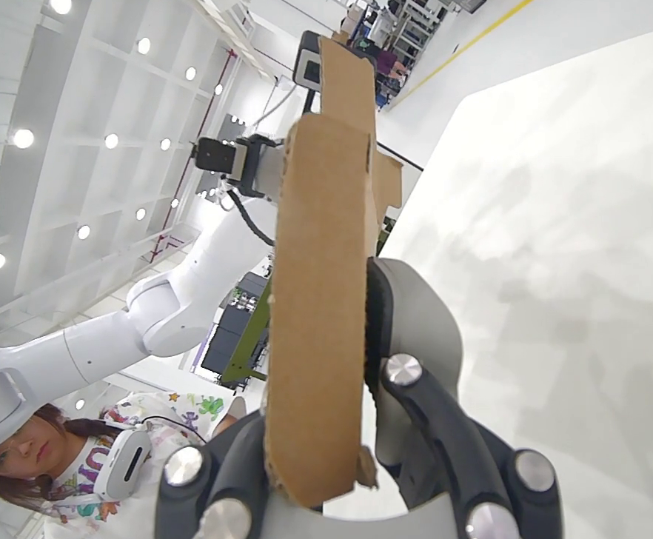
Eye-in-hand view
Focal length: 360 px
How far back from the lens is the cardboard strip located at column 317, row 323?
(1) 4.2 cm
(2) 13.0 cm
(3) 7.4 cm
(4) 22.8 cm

(3)

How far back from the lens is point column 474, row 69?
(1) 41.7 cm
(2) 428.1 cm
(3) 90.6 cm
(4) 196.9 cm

(4)

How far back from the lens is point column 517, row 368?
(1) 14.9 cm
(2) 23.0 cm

(2)

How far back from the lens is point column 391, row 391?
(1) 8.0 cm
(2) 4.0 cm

(1)

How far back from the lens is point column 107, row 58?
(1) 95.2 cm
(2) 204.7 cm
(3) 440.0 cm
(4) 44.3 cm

(3)

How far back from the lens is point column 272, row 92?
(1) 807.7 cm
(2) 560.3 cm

(2)

